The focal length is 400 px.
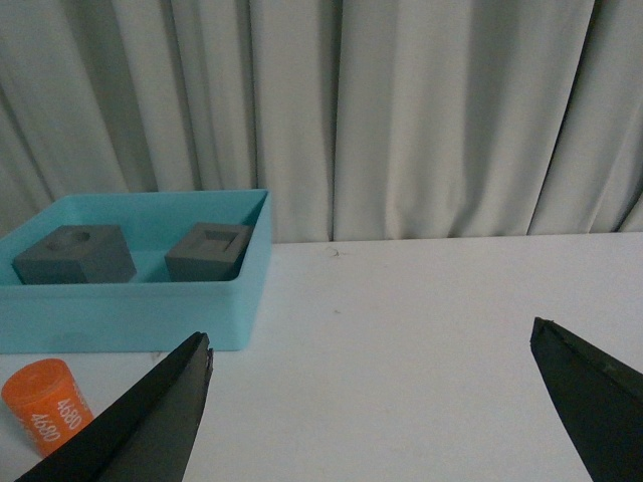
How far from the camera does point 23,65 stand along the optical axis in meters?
0.505

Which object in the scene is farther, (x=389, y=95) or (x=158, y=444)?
(x=389, y=95)

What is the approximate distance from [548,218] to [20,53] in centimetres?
78.5

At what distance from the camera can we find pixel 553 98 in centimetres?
53.0

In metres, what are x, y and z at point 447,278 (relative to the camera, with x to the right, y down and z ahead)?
(0.179, 0.047, 0.570)

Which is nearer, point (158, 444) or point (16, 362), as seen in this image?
point (158, 444)

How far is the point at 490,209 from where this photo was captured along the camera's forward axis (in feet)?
2.097

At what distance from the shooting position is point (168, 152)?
57.0 centimetres

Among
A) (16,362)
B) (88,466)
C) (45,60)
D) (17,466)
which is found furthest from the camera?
(45,60)

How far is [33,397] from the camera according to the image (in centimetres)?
31.7

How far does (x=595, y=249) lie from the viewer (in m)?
0.623

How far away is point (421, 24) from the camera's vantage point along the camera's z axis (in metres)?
0.486

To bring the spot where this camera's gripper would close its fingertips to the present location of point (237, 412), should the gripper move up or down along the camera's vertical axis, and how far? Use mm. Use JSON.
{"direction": "down", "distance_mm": 141}

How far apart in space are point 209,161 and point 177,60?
137 mm

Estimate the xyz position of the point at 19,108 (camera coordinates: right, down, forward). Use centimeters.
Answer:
(-40.7, -18.5, 53.4)

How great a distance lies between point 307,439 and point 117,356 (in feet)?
0.811

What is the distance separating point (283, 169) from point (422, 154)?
206 millimetres

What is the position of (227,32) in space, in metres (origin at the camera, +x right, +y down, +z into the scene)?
(-0.116, -0.262, 0.488)

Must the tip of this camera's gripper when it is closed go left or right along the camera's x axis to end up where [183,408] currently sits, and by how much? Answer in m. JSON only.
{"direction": "left", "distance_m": 0.037}

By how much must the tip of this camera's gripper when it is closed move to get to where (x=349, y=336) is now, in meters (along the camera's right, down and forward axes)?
(0.024, 0.086, 0.376)

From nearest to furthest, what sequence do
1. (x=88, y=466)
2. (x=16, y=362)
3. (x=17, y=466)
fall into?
1. (x=88, y=466)
2. (x=17, y=466)
3. (x=16, y=362)

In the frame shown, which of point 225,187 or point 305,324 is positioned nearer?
point 305,324

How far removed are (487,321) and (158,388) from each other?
1.584 ft

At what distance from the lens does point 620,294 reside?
52.8 cm

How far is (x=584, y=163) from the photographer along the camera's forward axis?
0.586 m

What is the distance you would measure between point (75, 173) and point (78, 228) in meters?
0.100

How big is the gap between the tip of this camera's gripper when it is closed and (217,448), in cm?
32.2
